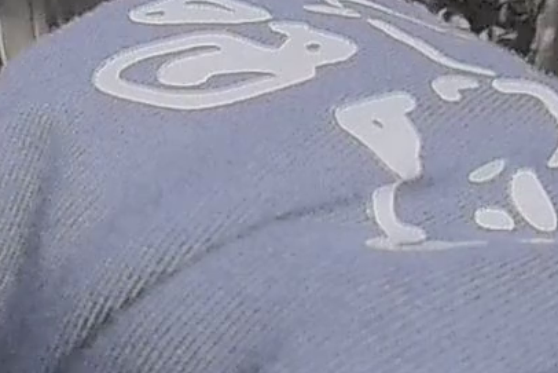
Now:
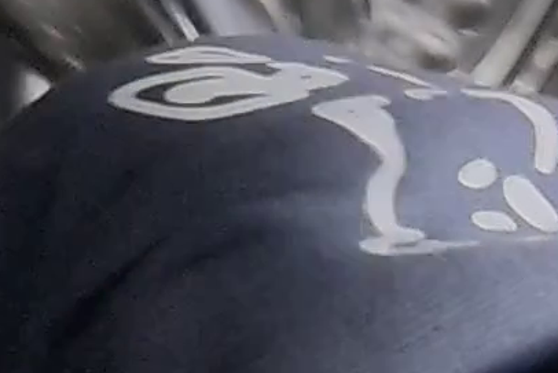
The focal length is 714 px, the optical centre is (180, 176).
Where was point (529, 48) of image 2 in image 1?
hidden
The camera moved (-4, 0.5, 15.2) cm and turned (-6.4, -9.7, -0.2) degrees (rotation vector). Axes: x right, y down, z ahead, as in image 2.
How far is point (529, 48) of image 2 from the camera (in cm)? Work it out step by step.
Match in image 1: hidden, so can't triangulate
Depth by eye ~ 27.4 cm
